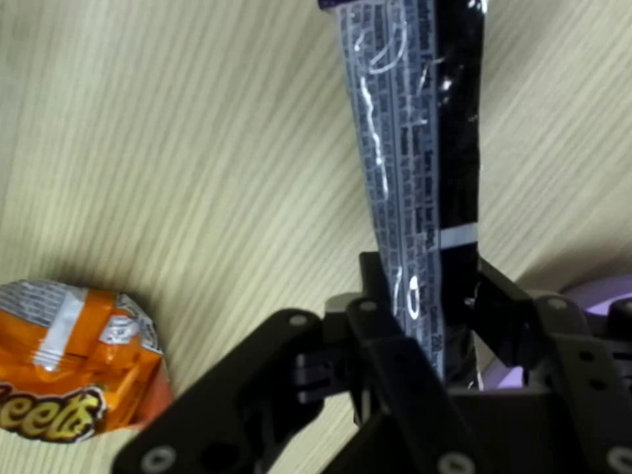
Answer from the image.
dist the point at column 553, row 229 to the bar seen at column 404, row 132 = 13.4 cm
depth reading for the bar seen at column 404, row 132 = 12.6 cm
the point at column 425, row 27 distance from viewpoint = 11.5 cm
dist the point at column 425, row 27 to the point at column 469, row 111 = 2.5 cm
the point at column 245, row 446/the point at column 335, row 276 farther from lens = the point at column 335, row 276
